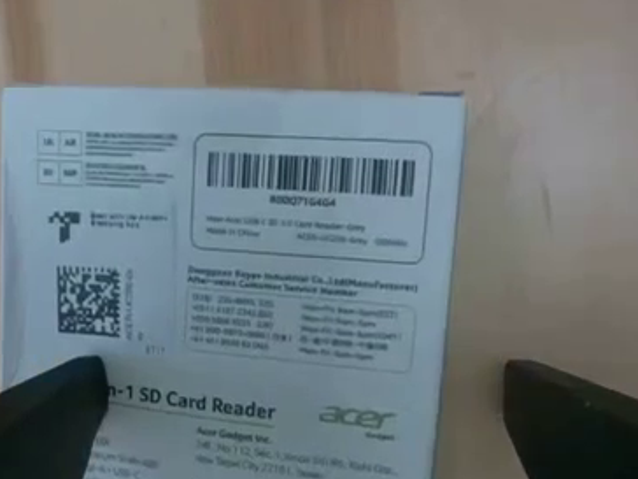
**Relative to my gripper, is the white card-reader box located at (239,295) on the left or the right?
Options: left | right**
left

